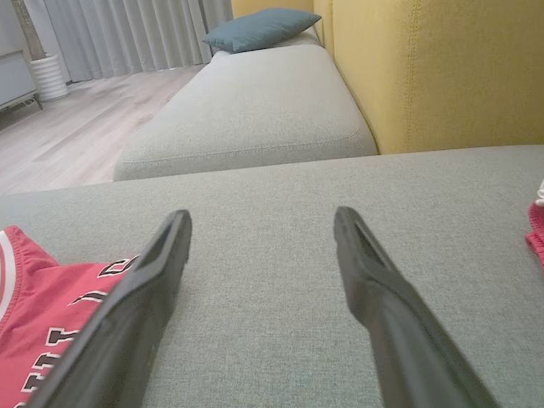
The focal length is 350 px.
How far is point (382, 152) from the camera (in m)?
0.709
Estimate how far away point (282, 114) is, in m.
0.760
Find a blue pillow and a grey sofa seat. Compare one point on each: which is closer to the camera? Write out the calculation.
Blue pillow: at (248, 34), depth ≈ 167.1 cm
Grey sofa seat: at (265, 355), depth ≈ 25.2 cm
Compare the depths: 25.2 < 167.1
Closer to the camera: grey sofa seat
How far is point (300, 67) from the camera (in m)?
1.159
